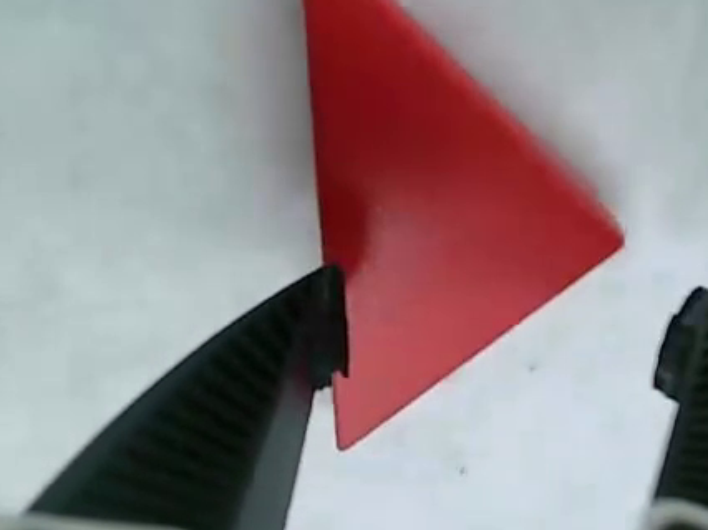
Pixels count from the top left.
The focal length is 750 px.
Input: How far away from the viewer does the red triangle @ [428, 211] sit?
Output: 0.12 m
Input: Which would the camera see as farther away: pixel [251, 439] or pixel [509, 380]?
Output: pixel [509, 380]
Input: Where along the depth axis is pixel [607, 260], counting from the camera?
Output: 0.13 m
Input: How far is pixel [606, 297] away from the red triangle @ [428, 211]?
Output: 0.04 m
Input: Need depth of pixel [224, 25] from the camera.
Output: 0.11 m
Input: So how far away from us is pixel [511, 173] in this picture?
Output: 0.12 m
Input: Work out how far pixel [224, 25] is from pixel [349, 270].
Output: 0.05 m
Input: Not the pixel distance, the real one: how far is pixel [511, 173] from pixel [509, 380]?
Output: 0.04 m
